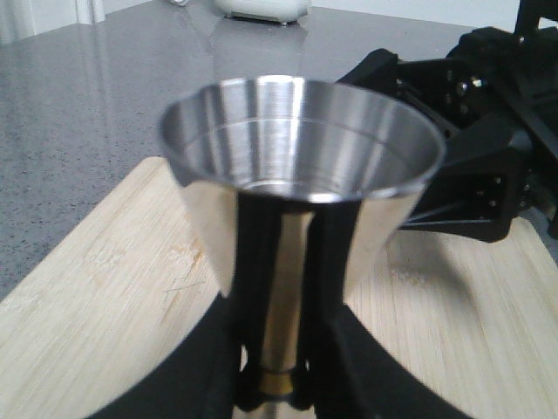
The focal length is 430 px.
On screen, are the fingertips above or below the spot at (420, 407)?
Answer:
above
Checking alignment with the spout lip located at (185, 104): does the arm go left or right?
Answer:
left
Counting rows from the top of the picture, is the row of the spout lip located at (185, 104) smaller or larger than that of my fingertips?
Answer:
smaller
